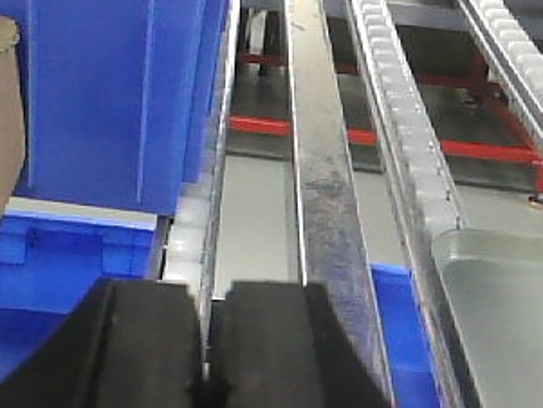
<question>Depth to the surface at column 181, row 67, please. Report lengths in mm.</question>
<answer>Close to 489 mm.</answer>
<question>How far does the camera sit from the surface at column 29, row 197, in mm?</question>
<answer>Looks like 539 mm.</answer>
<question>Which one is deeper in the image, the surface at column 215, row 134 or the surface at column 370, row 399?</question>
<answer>The surface at column 215, row 134 sits farther back.</answer>
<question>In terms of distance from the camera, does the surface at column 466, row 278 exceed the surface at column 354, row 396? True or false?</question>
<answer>True.</answer>
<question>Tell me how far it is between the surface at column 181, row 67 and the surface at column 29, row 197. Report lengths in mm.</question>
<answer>132 mm</answer>
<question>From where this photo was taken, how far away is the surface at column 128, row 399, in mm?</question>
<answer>I'd estimate 92 mm.</answer>
